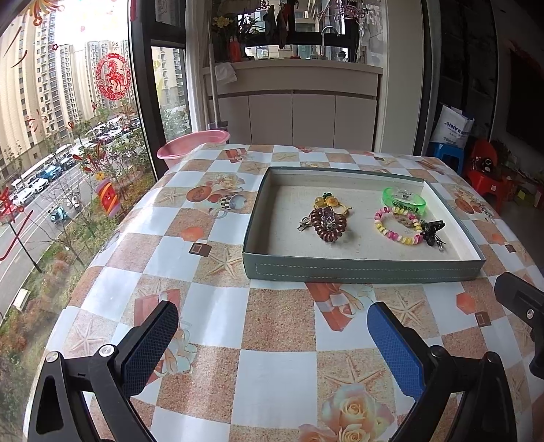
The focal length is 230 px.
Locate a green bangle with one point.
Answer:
[404, 200]

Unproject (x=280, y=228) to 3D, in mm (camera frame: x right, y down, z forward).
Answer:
(11, 10, 291)

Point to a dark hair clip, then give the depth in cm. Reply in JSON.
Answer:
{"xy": [432, 233], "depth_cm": 24.2}

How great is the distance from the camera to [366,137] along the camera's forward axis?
1.443 meters

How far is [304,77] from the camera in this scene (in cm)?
123.3

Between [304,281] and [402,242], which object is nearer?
[304,281]

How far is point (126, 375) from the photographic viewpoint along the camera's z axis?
0.047 m

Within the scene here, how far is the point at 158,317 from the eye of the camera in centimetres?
7.8

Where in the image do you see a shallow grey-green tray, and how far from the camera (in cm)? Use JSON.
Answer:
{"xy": [361, 271], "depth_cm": 20.3}

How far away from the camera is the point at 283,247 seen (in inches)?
10.37

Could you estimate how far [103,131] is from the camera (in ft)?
2.368

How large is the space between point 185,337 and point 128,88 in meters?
1.201

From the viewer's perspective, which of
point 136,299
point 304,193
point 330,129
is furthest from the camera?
point 330,129

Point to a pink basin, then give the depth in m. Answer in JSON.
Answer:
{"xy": [181, 147], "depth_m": 1.196}

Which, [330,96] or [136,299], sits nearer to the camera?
[136,299]

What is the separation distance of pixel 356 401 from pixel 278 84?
5.076ft

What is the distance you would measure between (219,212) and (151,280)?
0.142 m

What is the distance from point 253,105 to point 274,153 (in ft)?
3.495

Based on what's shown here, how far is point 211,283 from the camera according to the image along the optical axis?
0.222 meters

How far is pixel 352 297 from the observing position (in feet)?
0.668

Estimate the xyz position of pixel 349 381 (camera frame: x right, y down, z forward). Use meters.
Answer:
(0.061, 0.124, 0.137)

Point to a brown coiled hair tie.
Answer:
[327, 225]
